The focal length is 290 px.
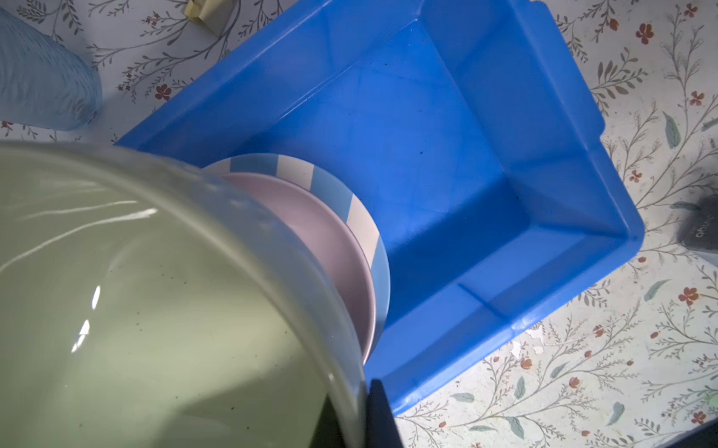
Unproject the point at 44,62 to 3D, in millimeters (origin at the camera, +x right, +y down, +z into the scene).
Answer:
(-233, -112, 212)

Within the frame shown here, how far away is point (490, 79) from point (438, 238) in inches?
5.23

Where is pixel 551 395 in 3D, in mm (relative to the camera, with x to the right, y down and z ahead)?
(206, 171, 304)

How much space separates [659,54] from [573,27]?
8.7 centimetres

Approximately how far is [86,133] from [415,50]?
314mm

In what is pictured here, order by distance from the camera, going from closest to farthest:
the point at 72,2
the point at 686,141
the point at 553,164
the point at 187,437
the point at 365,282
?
the point at 187,437
the point at 365,282
the point at 553,164
the point at 72,2
the point at 686,141

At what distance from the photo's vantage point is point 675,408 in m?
0.31

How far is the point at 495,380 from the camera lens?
0.986 feet

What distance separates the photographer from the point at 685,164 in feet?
0.96

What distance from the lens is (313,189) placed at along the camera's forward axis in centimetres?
23.4

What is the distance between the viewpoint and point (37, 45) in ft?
0.68

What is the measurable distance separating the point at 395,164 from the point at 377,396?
0.22m

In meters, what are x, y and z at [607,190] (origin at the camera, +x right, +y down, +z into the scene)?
(0.163, -0.020, 0.191)

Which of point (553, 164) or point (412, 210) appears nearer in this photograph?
point (553, 164)

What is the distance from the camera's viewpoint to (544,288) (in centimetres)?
20.0

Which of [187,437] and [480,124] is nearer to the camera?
[187,437]

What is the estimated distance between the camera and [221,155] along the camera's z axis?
0.25 m

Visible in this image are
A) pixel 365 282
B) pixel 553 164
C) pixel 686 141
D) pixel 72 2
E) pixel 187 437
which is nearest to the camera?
pixel 187 437

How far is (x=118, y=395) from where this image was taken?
0.12 m

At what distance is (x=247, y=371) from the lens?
127 millimetres

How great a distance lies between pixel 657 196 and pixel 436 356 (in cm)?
28.3

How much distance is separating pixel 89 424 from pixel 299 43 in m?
0.21

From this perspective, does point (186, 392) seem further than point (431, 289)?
No
